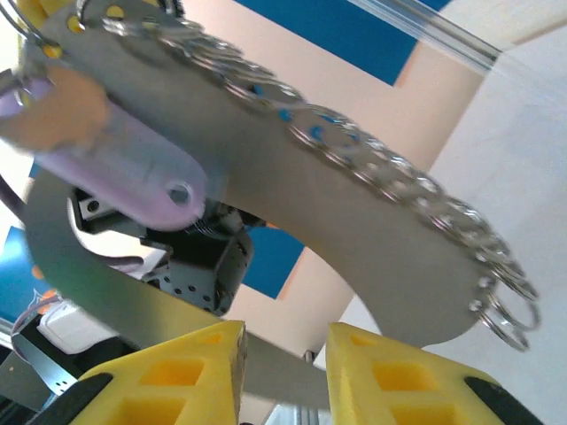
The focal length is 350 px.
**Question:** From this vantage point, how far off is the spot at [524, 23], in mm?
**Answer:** 541 millimetres

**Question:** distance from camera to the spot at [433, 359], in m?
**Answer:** 0.070 metres

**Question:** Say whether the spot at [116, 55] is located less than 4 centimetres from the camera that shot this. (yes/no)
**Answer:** No

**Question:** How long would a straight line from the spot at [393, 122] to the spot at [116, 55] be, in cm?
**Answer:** 69.2 centimetres

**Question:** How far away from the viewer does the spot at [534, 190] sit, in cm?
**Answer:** 37.5 centimetres

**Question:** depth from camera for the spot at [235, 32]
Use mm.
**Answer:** 691 millimetres

